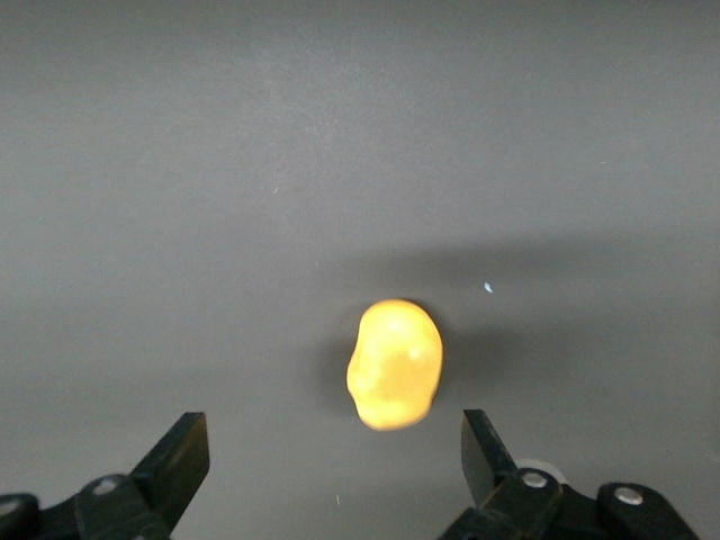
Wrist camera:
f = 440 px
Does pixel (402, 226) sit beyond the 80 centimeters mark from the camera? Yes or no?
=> No.
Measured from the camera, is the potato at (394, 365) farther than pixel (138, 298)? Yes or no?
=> No.
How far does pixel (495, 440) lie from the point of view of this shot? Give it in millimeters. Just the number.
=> 127
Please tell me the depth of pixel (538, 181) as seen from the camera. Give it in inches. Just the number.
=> 12.3
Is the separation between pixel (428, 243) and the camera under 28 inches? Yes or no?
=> Yes.
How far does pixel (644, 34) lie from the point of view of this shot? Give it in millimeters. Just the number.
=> 291
